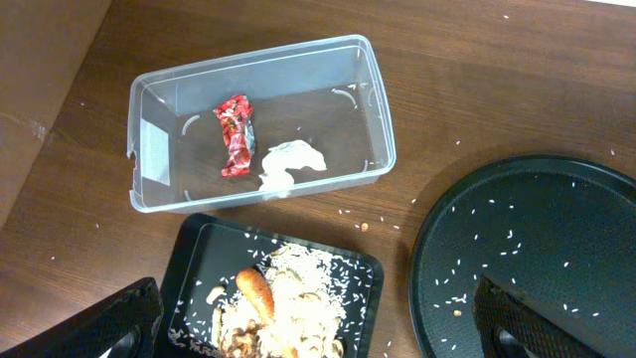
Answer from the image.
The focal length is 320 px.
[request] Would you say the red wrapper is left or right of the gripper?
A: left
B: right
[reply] A
